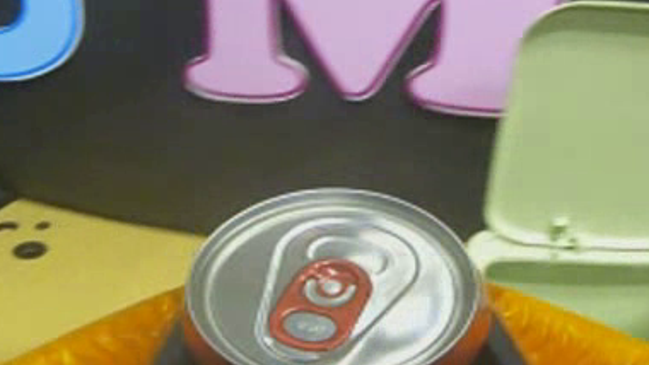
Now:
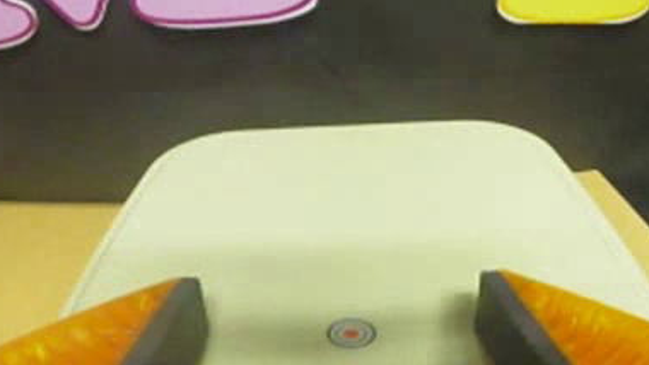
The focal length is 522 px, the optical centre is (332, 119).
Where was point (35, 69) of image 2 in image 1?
[274, 121]
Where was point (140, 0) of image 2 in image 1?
[418, 82]
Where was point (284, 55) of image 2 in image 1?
hidden
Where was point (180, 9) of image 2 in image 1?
[453, 95]
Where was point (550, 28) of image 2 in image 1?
out of view
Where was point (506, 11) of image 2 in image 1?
out of view
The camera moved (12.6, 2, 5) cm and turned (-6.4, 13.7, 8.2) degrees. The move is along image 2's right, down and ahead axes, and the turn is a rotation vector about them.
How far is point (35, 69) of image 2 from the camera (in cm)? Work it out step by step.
In image 1: (274, 121)
Lens distortion: too large to triangulate
Depth ≈ 44.8 cm
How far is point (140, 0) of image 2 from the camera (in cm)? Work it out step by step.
In image 1: (418, 82)
Lens distortion: too large to triangulate
Depth ≈ 41.0 cm
